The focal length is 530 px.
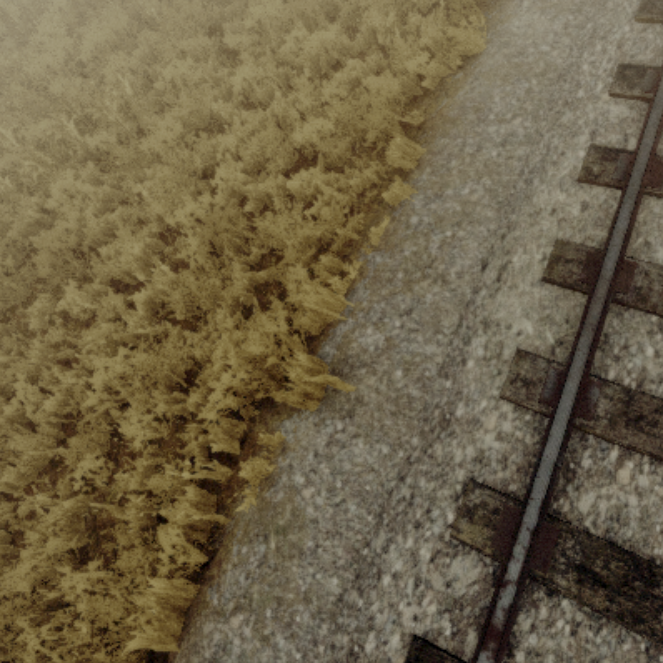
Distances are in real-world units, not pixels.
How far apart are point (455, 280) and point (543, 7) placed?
141 inches

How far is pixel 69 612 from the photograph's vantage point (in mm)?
5595

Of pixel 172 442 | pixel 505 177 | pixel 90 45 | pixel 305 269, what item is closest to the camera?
pixel 505 177

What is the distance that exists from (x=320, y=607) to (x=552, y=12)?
6.23m

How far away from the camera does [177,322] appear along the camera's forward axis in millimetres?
6355

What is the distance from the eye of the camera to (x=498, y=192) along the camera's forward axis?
4826 mm

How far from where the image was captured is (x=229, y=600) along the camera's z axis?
4.54 meters

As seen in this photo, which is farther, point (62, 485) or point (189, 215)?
point (189, 215)

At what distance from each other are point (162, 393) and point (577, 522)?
4.00 meters

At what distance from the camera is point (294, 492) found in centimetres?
461

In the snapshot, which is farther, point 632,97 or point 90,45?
point 90,45

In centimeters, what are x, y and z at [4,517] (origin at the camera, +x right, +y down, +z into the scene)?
(-315, 176, 610)

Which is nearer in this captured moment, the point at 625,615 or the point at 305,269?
the point at 625,615

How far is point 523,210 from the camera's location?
15.0ft

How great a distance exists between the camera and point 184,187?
6647 millimetres

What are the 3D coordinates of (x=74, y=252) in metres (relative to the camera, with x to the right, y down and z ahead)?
(-3.26, -1.08, 7.37)

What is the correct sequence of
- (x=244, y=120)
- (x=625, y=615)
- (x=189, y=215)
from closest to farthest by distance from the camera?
(x=625, y=615)
(x=189, y=215)
(x=244, y=120)

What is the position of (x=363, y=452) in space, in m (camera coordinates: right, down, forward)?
(0.29, 0.95, 4.49)

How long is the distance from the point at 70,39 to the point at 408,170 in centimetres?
663

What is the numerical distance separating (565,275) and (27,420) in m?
5.86

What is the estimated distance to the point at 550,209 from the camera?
442 centimetres

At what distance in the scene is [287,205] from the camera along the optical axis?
582 cm

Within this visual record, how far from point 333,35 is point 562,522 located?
6.07 m
